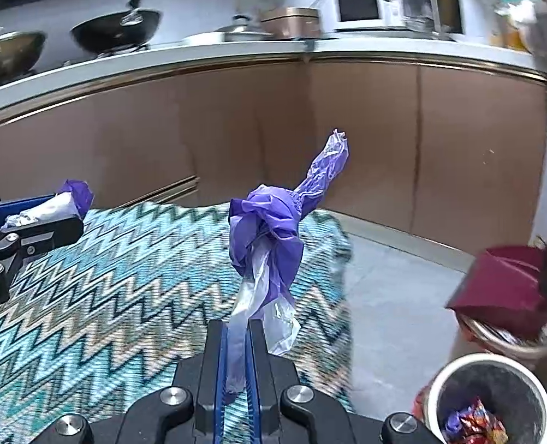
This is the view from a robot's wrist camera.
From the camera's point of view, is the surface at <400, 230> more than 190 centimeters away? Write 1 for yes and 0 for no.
0

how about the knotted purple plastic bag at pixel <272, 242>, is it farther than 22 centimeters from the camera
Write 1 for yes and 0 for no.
0

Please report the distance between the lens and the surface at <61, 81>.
about 58.9 centimeters

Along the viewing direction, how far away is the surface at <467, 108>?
about 90.2 centimeters

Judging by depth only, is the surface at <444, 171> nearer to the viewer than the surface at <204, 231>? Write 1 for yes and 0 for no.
0

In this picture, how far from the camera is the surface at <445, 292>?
about 104.7 centimeters

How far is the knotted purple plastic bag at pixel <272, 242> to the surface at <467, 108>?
about 104.8 centimeters

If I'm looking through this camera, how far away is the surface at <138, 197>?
about 83.6 centimeters

